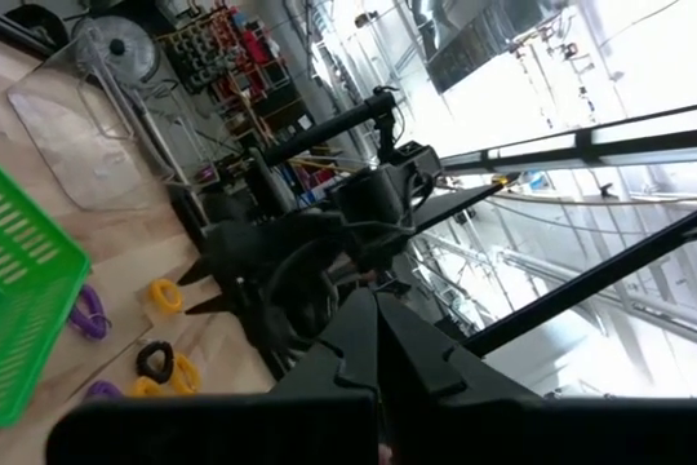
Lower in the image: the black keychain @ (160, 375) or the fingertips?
In the image, the black keychain @ (160, 375) appears lower than the fingertips.

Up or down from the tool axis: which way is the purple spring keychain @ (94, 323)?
Move the gripper down.

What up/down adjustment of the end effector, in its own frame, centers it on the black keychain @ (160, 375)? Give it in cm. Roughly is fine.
You'd move 23 cm down.

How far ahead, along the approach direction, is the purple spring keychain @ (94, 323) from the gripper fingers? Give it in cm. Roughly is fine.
Something like 23 cm.

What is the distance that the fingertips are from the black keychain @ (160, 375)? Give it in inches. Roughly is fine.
That's about 16 in.

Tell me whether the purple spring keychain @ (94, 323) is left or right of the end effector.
Left!

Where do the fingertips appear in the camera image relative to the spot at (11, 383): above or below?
The fingertips appear above the spot at (11, 383) in the camera image.

